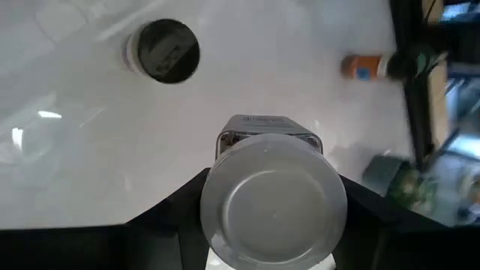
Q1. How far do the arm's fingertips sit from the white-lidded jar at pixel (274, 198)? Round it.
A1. 0.04m

